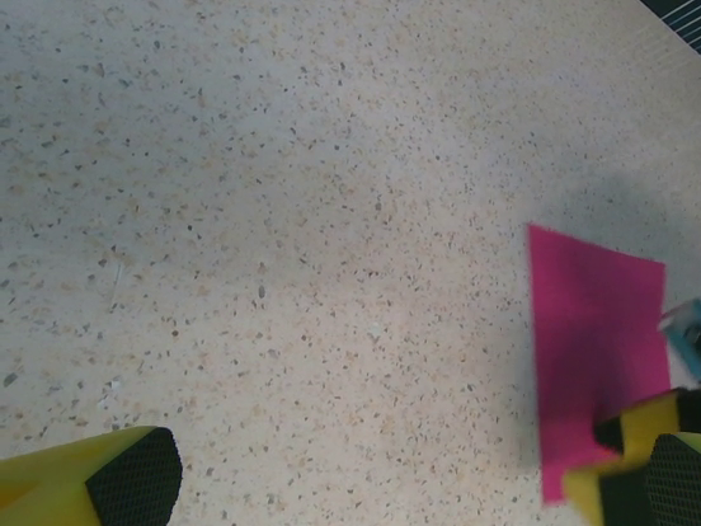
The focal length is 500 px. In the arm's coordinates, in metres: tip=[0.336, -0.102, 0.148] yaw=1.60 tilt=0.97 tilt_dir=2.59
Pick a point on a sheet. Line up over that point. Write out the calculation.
Sheet: at (591, 336)
Where the gripper would land: (198, 431)
Gap right in the image ≈ 0.283 m
Gap up in the image ≈ 0.068 m
Image right, in the arm's axes = (cos(yaw), sin(yaw)) = (cos(1.60), sin(1.60)) = (-0.029, 1.000)
Image up, in the arm's axes = (-sin(yaw), cos(yaw)) = (-1.000, -0.029)
Move = gap right × image right + gap up × image up = 0.283 × (-0.029, 1.000) + 0.068 × (-1.000, -0.029) = (-0.076, 0.281) m
Target = tip + move = (0.336, -0.102) + (-0.076, 0.281) = (0.260, 0.179) m
Length of the move = √((-0.076)² + 0.281²) = 0.291 m
Lined up before the move (within 0.02 m)? 0.291 ≥ 0.02, so no
